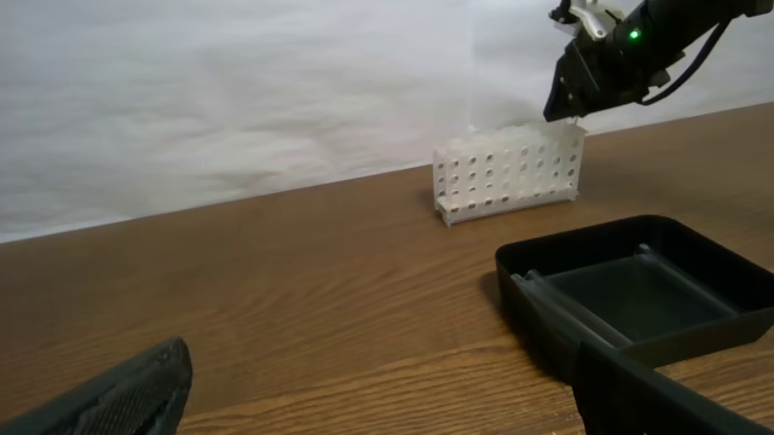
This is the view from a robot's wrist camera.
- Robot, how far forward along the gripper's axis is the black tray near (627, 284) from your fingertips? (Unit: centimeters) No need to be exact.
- Around 24cm
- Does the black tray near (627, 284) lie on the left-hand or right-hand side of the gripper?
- Right
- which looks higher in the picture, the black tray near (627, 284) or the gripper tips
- The black tray near (627, 284)
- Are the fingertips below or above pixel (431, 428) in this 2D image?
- Above
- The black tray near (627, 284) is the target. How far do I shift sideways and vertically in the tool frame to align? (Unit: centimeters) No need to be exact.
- 21cm to the right, 14cm down
